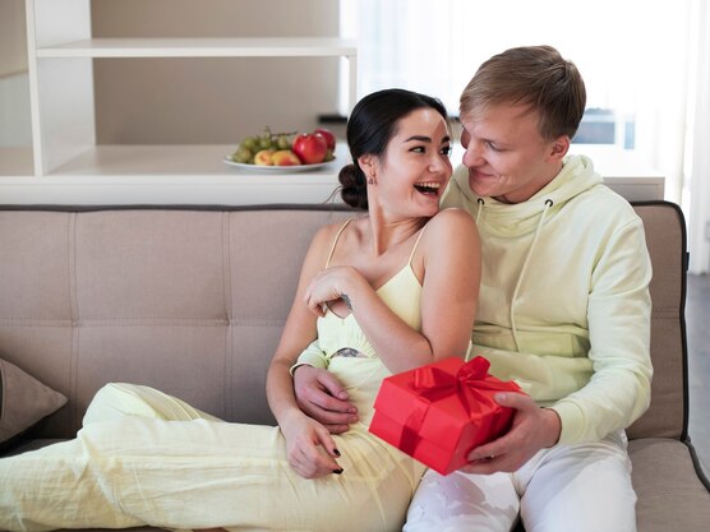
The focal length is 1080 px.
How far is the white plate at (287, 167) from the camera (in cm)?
251.0
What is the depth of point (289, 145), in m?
2.553
